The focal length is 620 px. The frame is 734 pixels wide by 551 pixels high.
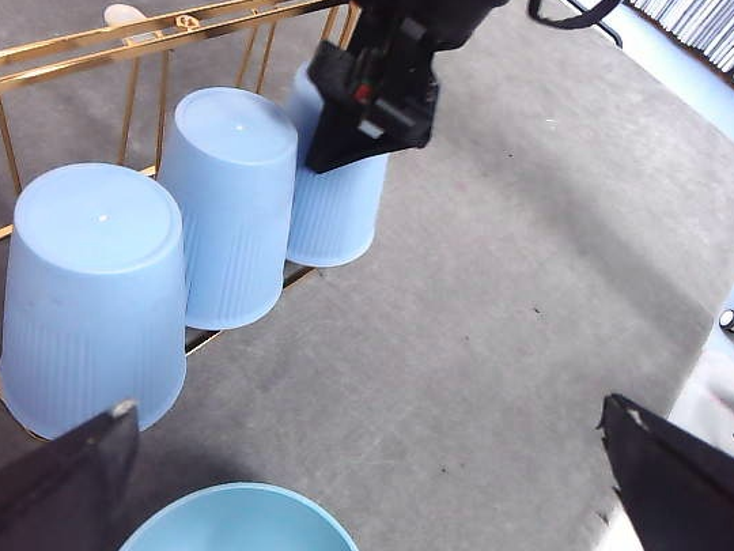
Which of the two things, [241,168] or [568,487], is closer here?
[241,168]

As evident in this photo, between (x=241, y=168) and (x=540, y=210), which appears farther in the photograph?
(x=540, y=210)

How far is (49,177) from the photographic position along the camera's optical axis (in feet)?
0.76

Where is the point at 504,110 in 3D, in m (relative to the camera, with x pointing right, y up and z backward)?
(0.149, 0.178, -0.665)

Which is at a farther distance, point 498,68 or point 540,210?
point 498,68

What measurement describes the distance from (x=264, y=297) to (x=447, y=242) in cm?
21.5

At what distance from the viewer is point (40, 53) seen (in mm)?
232

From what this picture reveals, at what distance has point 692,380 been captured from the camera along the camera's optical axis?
0.52 meters

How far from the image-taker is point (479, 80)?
68.1cm

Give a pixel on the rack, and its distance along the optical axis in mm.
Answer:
[132,34], 261 mm

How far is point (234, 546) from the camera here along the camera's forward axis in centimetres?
30.0

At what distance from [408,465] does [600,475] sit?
14.5 cm

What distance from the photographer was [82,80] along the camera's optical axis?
18.53 inches

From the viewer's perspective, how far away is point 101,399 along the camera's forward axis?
0.26m

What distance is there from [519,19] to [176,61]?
0.49 meters

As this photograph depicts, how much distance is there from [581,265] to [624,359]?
0.310 ft

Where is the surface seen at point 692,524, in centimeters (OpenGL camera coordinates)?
(4.8, -3.7, -9.1)

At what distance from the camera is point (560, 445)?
1.419 ft

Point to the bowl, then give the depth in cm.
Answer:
(241, 546), 30.0 cm
